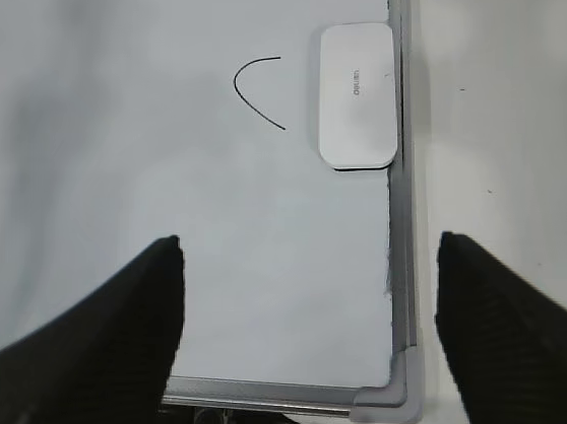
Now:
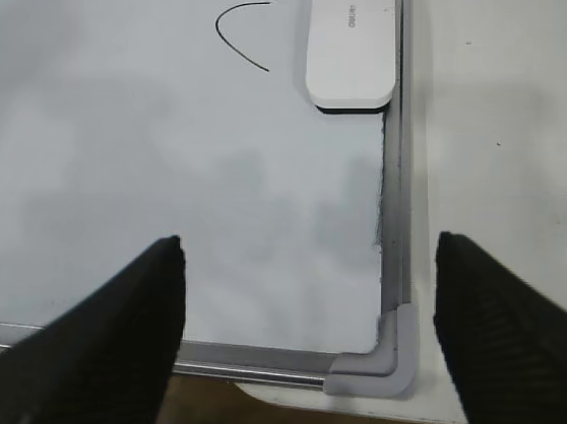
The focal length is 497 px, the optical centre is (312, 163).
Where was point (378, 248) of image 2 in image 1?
[388, 295]
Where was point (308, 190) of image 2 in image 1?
[327, 244]
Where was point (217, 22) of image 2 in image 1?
[235, 80]
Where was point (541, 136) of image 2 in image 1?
[525, 183]
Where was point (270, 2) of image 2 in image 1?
[281, 57]
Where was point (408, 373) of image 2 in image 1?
[416, 404]
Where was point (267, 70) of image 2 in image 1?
[284, 128]
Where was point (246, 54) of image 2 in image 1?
[263, 112]
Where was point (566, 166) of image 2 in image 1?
[547, 212]
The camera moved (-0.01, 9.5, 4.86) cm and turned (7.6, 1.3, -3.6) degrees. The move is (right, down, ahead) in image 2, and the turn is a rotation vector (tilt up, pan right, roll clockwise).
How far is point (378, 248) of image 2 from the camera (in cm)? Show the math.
Same point in image 1: (388, 295)
Lens distortion: small
Corrected for the turn = (388, 295) rotated by (-7.6, -1.3, 3.6) degrees = (369, 372)
Disparity in y = 372 − 248 = 124 px
Pixels from centre = 372 − 163 = 209 px
Depth = (focal length × move down − pixels from centre × move ahead) / disparity = (497 × 9.5 − 209 × 4.86) / 124 = (4721.5 − 1015.74) / 124 = 3705.76 / 124 = 29.9 cm
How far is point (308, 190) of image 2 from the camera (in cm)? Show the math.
Same point in image 1: (327, 244)
Lens distortion: small
Corrected for the turn = (327, 244) rotated by (-7.6, -1.3, 3.6) degrees = (309, 314)
Disparity in y = 314 − 190 = 124 px
Pixels from centre = 314 − 163 = 151 px
Depth = (focal length × move down − pixels from centre × move ahead) / disparity = (497 × 9.5 − 151 × 4.86) / 124 = (4721.5 − 733.86) / 124 = 3987.64 / 124 = 32.2 cm
